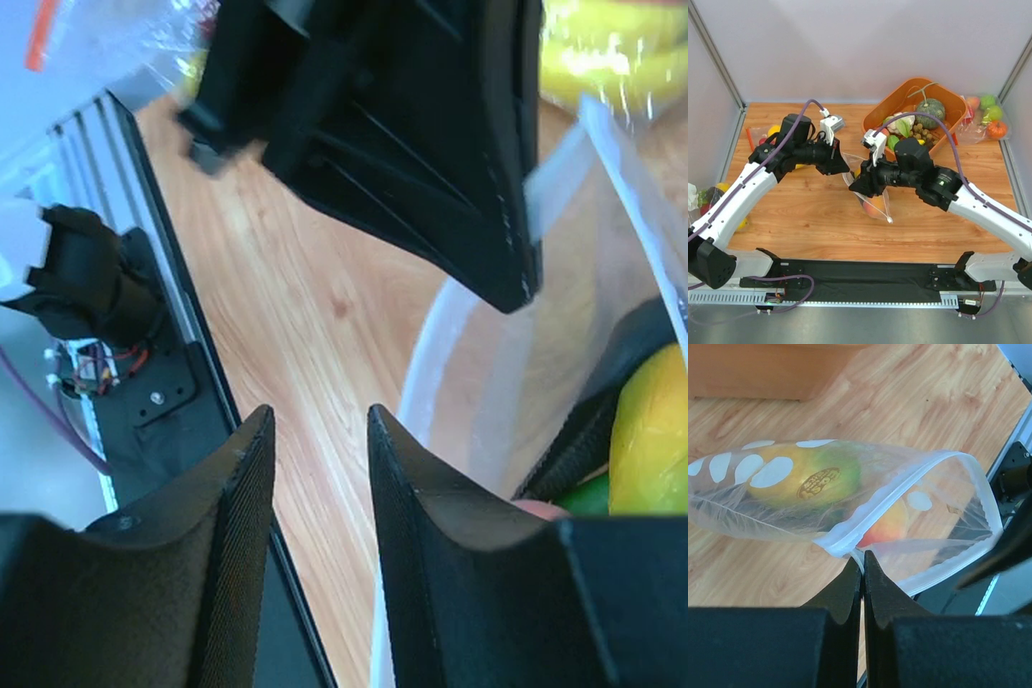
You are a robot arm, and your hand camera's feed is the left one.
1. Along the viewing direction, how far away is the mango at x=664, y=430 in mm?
235 mm.
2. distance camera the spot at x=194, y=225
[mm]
538 mm.
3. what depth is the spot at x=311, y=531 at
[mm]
416 mm.
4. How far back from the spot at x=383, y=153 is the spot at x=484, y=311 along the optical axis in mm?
45 mm.
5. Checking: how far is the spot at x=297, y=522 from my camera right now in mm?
422 mm.
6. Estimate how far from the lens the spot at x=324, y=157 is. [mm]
151 mm.
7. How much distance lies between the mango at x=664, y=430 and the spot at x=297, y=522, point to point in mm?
271 mm.
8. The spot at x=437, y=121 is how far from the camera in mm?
128 mm.
